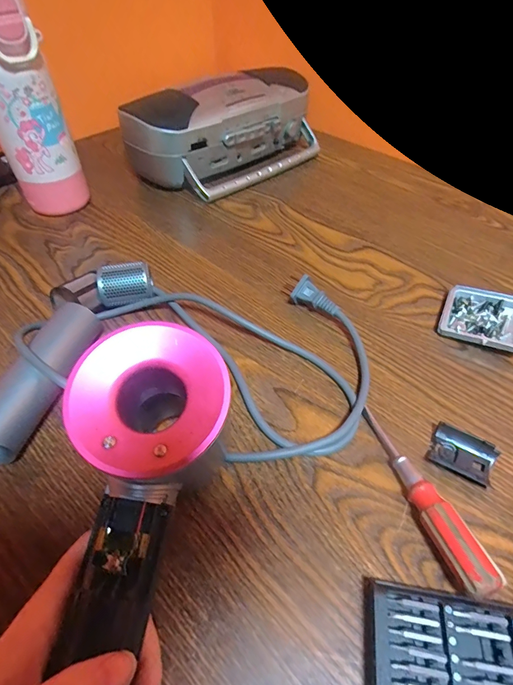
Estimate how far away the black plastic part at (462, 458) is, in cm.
27.4
